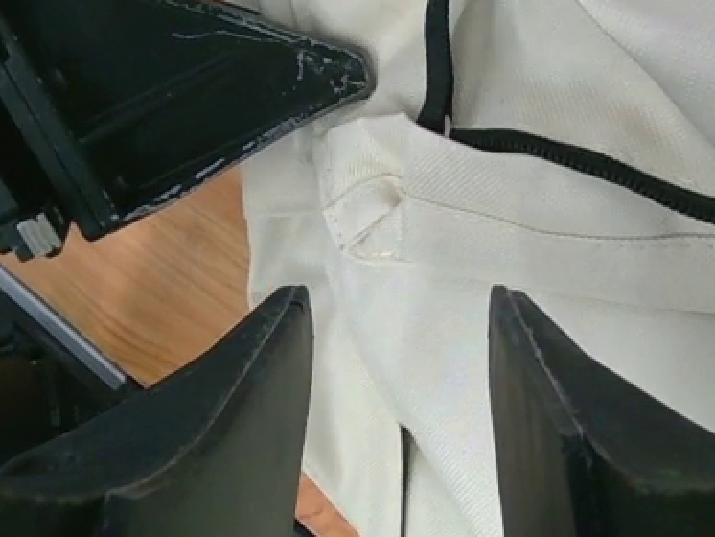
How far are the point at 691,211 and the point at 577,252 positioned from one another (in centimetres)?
3.1

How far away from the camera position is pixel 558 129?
20.1 centimetres

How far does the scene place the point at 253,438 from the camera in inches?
3.83

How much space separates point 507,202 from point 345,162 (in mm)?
51

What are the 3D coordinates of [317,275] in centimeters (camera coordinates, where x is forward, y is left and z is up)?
(28.2, 1.3, -0.2)

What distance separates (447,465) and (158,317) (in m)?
0.198

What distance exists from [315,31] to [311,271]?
0.085m

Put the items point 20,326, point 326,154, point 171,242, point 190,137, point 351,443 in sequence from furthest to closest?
point 20,326
point 171,242
point 351,443
point 326,154
point 190,137

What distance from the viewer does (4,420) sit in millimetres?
401

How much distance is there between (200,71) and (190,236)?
0.590 feet

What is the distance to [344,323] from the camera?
0.896ft

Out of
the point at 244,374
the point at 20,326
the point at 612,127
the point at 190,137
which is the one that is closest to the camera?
the point at 244,374

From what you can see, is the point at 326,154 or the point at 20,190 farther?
the point at 326,154

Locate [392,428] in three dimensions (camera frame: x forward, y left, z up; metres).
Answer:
(0.271, -0.012, -0.052)

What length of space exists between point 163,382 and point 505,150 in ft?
0.426

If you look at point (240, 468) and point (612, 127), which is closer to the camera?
point (240, 468)

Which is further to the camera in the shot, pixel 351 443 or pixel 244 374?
pixel 351 443

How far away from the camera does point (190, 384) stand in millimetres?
100

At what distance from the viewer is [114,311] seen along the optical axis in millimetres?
420

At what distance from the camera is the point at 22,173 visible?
19.6cm

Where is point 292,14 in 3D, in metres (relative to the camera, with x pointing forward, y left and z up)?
(0.235, 0.019, 0.074)

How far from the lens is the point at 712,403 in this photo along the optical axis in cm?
19.0

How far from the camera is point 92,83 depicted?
0.205 metres
